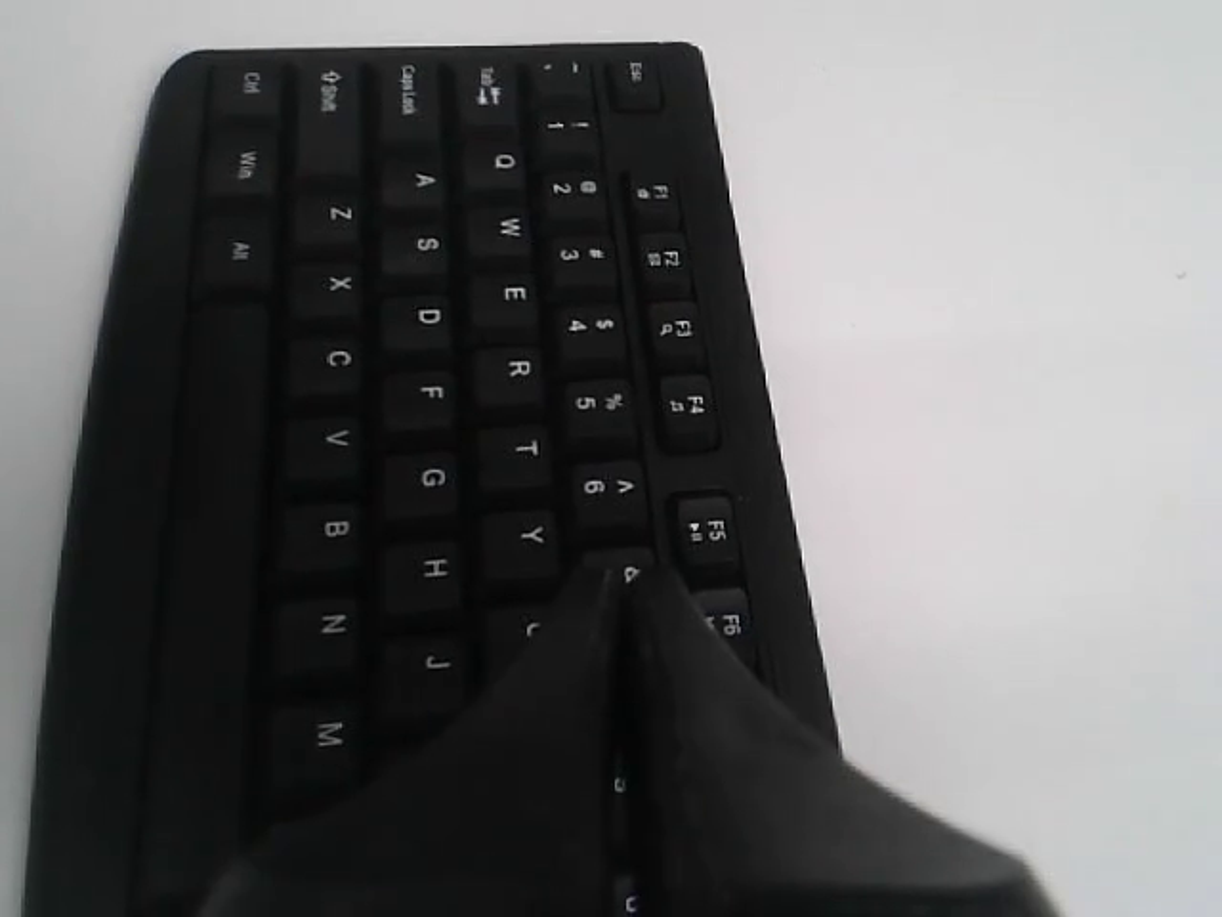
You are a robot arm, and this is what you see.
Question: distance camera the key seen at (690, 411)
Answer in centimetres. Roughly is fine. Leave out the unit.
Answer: 20

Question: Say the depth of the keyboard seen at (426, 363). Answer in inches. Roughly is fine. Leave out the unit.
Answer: 8

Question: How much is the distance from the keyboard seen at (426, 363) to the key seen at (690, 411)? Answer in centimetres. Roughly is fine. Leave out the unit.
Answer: 6

